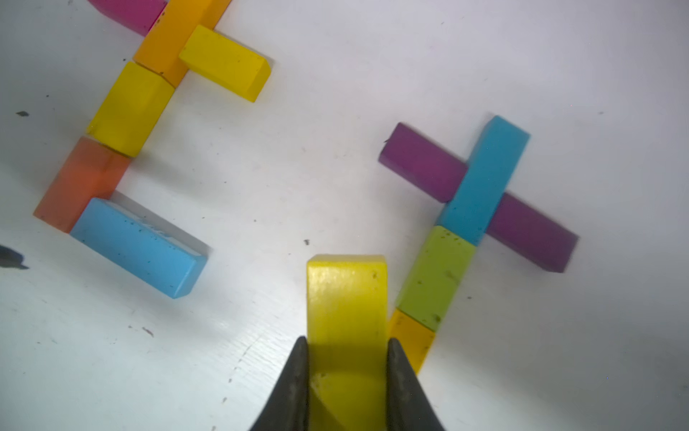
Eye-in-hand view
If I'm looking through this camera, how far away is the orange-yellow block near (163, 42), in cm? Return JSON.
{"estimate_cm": 18.4}
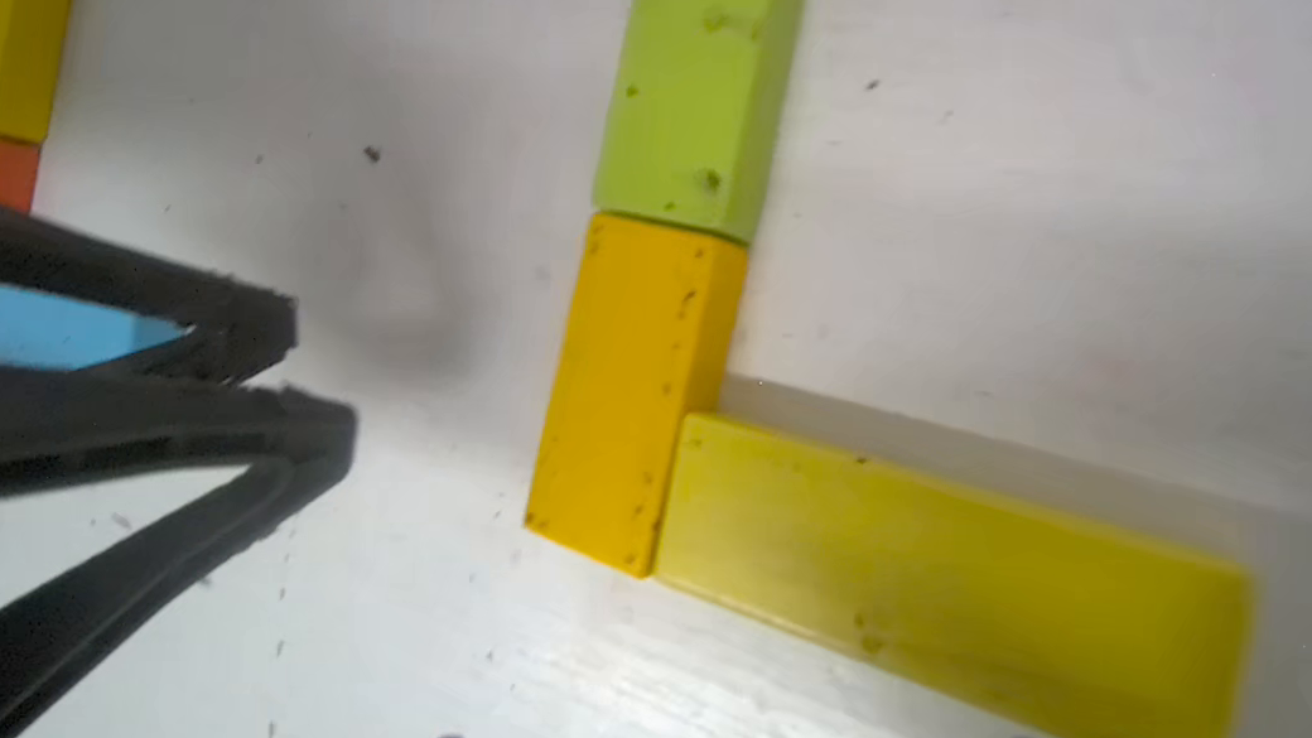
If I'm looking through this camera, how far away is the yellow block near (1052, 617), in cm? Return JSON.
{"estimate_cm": 12.4}
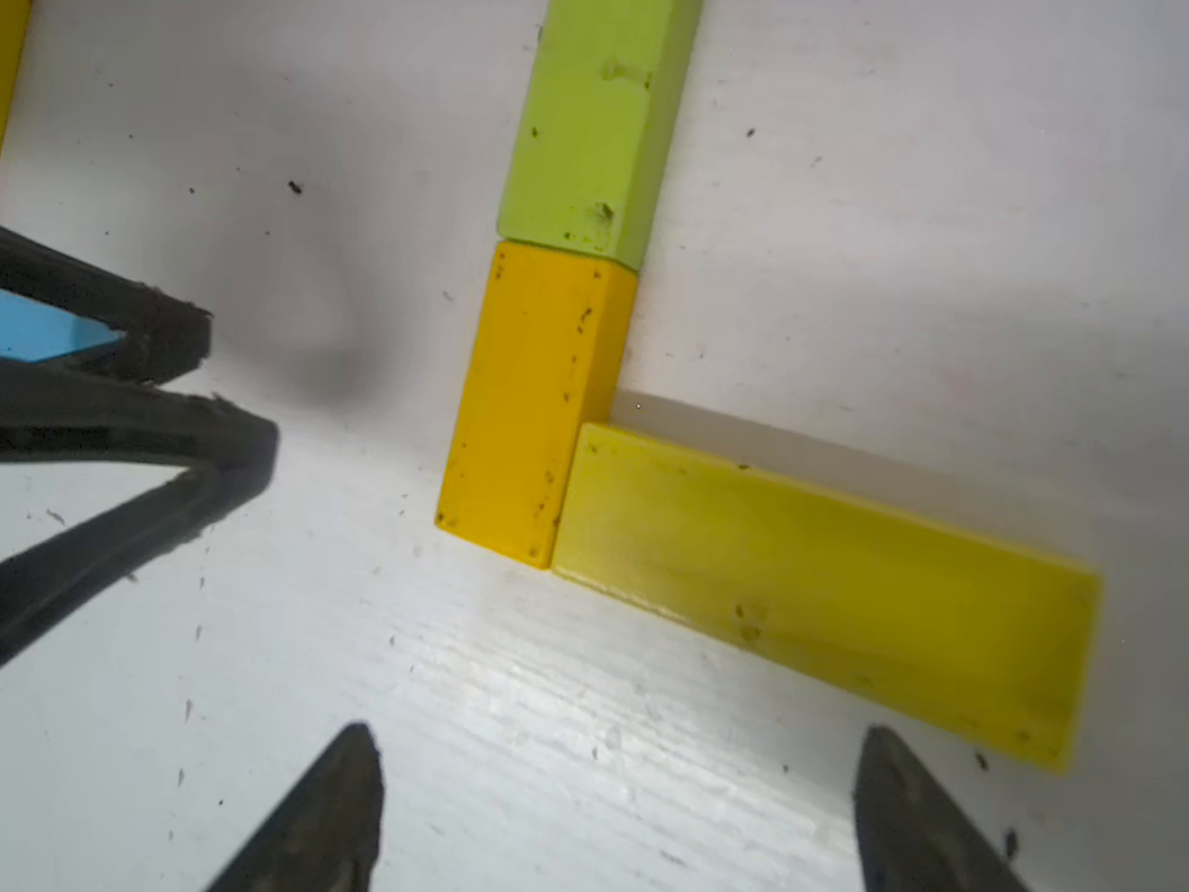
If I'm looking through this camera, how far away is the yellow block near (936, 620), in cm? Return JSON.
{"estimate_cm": 12.2}
